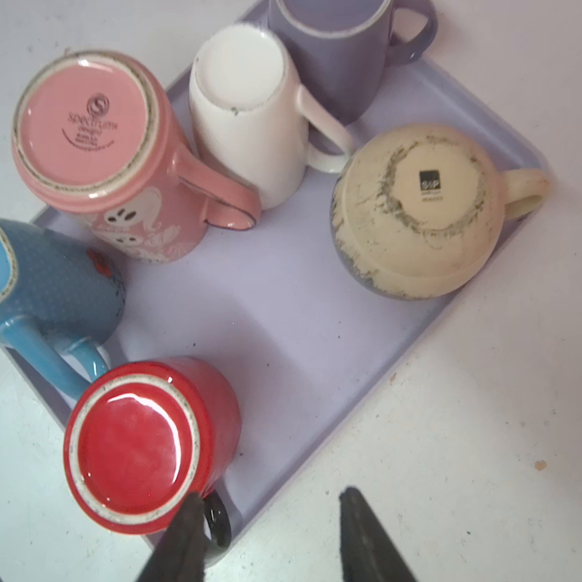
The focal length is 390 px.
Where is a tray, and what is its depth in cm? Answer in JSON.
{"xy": [309, 340], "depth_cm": 28.8}
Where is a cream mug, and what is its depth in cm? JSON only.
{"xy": [254, 109], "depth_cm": 21.1}
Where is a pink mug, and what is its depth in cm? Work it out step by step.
Position in the image: (107, 160)
Opposite edges: (73, 214), (178, 120)
Size in pixels = sqrt((178 - 73)^2 + (214 - 120)^2) = 141 px
Real size ≈ 7.0 cm
Depth = focal length * real size / size in pixels = 390 * 7.0 / 141 = 19.4 cm
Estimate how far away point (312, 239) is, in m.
0.301
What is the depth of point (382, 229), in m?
0.215
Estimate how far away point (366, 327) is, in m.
0.287
